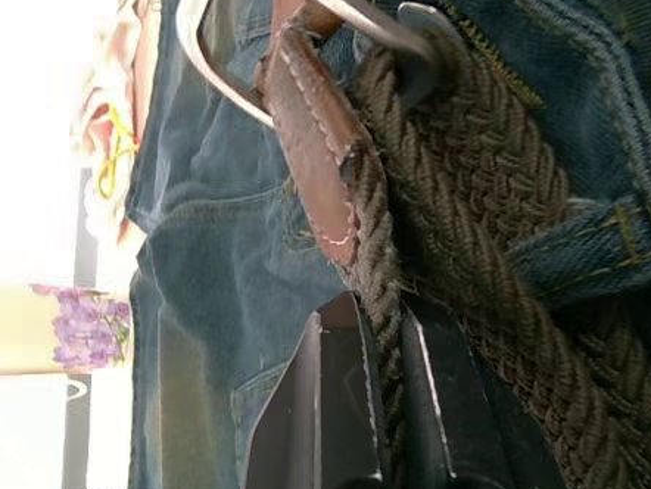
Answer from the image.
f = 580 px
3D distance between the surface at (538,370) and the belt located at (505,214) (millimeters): 27
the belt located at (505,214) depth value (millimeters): 96
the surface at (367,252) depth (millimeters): 80
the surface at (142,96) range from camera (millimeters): 533
